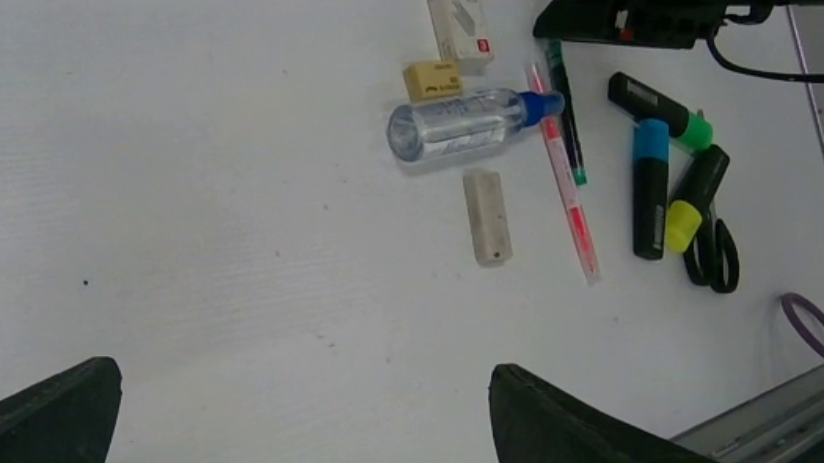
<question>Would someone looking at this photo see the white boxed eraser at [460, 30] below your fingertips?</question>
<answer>no</answer>
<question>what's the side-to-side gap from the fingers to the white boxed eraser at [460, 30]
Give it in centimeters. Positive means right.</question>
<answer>8.7</answer>
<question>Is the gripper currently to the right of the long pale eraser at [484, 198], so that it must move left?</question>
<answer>no</answer>
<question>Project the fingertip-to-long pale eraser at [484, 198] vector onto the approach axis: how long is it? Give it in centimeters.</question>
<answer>19.9</answer>
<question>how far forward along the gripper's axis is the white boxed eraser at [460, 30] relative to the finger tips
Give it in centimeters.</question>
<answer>28.2</answer>
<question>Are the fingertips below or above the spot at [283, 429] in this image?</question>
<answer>above</answer>
